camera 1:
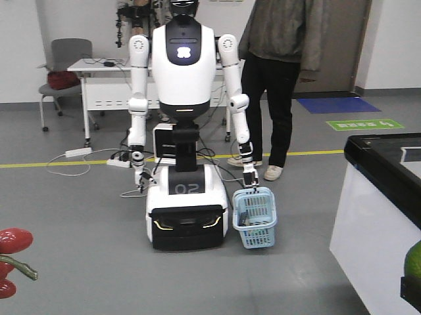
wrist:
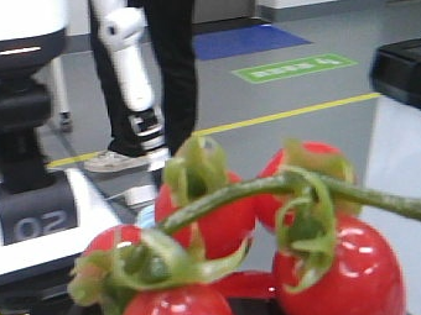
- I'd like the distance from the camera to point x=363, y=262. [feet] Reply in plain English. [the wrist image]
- The z-distance from the camera to point x=363, y=262 is 0.3 ft.
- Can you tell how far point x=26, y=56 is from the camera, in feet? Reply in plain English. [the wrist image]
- Measured from the camera, point x=26, y=56 is 4.5 ft away.
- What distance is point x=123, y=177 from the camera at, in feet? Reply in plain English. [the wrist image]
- From where the picture was taken, point x=123, y=177 is about 8.7 ft away.
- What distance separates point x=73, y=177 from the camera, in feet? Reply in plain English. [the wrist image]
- The image puts point x=73, y=177 at a depth of 5.5 ft.
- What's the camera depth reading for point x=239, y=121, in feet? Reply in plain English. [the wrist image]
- Point x=239, y=121 has a depth from the camera of 10.6 ft.
